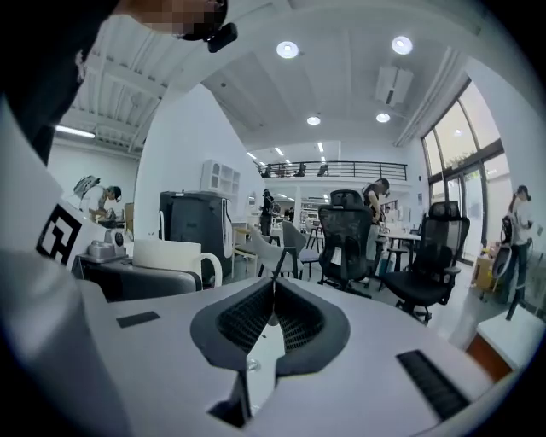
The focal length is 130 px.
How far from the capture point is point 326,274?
113.2 centimetres

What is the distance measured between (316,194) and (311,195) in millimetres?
232

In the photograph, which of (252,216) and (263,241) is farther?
(252,216)

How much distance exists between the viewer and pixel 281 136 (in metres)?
6.07

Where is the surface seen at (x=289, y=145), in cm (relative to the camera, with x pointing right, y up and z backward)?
(80.0, 366.5, -634.7)

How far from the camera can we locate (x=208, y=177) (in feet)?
8.12

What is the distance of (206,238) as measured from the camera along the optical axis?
1.26 meters

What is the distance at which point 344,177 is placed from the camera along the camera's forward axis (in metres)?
5.09

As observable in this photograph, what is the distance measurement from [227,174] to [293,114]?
4729 millimetres

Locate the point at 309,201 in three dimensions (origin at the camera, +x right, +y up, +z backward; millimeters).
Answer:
(1767, 653, -6427)

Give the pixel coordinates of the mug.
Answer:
[175,255]

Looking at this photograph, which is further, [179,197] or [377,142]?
[377,142]

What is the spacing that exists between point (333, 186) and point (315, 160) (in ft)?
6.18

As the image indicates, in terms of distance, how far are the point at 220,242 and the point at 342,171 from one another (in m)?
5.85

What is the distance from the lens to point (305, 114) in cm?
499.1

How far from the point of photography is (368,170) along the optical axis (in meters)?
4.64

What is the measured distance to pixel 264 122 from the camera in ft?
19.20

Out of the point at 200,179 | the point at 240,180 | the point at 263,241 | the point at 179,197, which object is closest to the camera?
the point at 263,241
